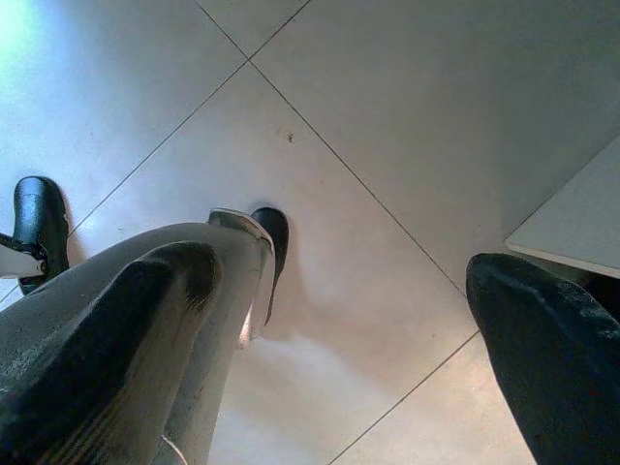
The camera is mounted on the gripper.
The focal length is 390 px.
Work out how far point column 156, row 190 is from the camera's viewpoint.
0.624m.

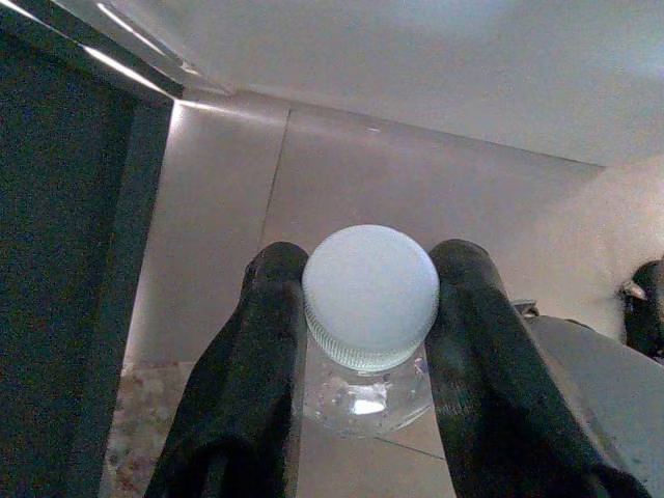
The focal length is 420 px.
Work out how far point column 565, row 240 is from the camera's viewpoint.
0.592m.

